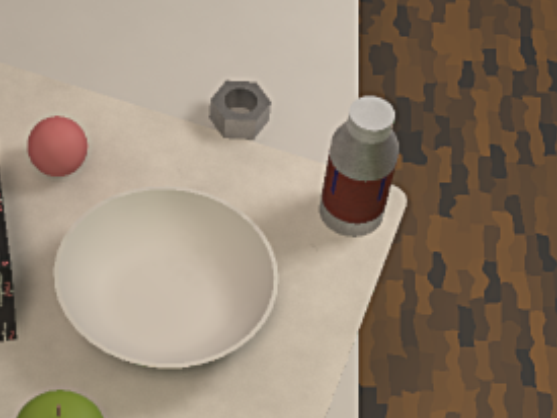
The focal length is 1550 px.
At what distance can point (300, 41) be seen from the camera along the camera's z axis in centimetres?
121.5

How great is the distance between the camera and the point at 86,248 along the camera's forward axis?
1045 millimetres

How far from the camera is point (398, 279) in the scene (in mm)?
2126

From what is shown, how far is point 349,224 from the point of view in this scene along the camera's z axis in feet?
3.57

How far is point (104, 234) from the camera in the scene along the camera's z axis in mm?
1056

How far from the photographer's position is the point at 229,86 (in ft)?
3.77

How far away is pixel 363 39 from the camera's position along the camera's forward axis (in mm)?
2406

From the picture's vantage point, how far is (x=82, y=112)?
1.15m

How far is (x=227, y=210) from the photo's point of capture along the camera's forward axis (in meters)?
1.06
